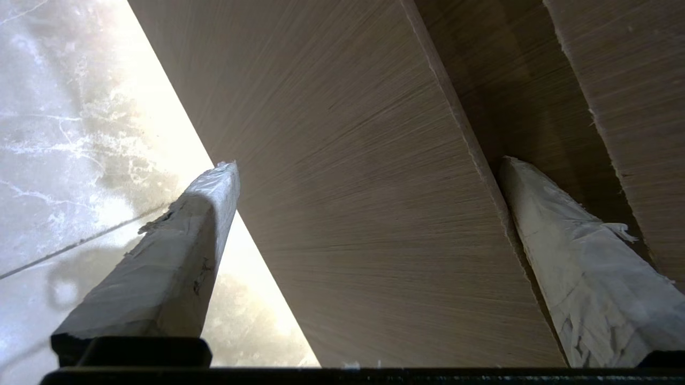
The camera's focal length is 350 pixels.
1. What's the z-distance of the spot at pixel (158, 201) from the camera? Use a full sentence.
The depth of the spot at pixel (158, 201) is 46 cm.
